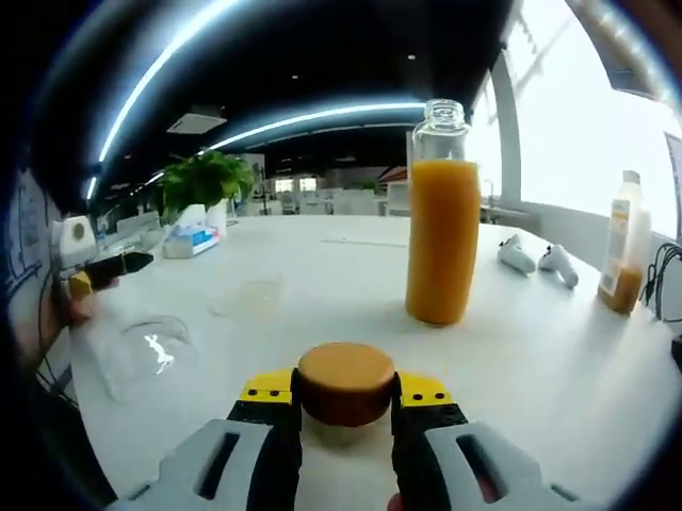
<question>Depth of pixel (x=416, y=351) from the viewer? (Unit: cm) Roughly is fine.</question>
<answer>16 cm</answer>
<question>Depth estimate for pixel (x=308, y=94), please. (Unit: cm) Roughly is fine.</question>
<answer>300 cm</answer>
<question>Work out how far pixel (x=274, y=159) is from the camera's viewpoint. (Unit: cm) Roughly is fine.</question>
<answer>481 cm</answer>
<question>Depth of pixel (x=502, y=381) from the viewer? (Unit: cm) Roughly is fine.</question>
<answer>12 cm</answer>
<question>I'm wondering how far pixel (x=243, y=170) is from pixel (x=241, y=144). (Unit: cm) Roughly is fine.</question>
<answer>513 cm</answer>
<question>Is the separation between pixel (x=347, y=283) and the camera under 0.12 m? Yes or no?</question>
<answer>no</answer>
